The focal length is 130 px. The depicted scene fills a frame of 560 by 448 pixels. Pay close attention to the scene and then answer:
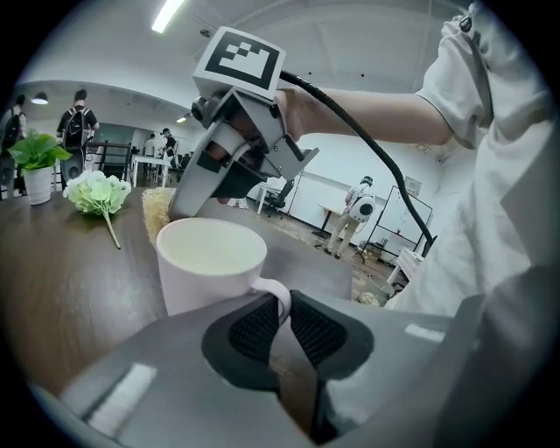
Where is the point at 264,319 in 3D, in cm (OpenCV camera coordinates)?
(-1.2, 6.5, 8.0)

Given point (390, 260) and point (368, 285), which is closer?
point (368, 285)

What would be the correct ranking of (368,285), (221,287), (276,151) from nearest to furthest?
1. (221,287)
2. (276,151)
3. (368,285)

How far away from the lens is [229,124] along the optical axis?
0.292 feet

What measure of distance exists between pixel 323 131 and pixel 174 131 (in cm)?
604.6

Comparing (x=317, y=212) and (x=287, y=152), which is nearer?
(x=287, y=152)

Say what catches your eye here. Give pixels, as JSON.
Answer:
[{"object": "cup", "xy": [209, 261]}]

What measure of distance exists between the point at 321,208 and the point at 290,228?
41.91 inches

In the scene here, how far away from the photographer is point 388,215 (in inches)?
90.45

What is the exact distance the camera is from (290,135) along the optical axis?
0.404 feet

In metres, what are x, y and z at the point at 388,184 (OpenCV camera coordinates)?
(2.556, -1.004, 2.563)

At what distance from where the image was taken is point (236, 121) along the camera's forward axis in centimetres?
8.8

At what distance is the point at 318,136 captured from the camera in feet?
10.133

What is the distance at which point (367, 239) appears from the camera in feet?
9.842

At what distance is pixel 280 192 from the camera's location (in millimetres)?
3418

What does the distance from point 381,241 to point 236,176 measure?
3.701 m

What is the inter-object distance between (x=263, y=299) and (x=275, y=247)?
0.745 feet

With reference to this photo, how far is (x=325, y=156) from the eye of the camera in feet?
10.189
